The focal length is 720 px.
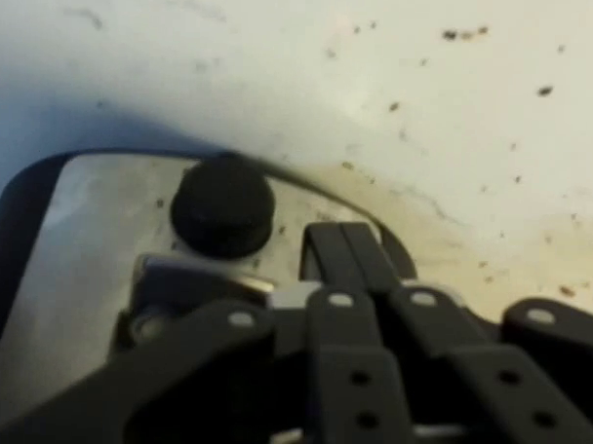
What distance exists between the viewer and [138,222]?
0.197m

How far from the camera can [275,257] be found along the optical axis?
0.195m

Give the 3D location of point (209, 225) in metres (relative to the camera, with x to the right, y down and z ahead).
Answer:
(-0.023, 0.001, 0.187)

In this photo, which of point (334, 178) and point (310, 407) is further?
point (334, 178)

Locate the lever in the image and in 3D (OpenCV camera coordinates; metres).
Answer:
(197, 284), at (-0.026, 0.017, 0.187)

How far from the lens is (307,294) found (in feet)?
0.446

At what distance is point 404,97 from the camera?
8.53 inches

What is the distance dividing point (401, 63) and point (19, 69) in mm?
118

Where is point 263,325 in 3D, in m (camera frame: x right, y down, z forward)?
(-0.006, 0.018, 0.123)

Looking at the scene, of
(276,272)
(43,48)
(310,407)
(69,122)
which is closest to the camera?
(310,407)

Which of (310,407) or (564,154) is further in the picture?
(564,154)

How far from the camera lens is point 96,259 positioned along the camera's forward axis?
0.191m

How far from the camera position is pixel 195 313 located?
0.120m

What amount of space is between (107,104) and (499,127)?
12.2 cm

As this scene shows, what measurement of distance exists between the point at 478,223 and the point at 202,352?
0.164 m

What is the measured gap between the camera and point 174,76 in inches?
8.54

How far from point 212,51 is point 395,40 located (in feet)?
0.172

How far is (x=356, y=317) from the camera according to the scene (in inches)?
4.95
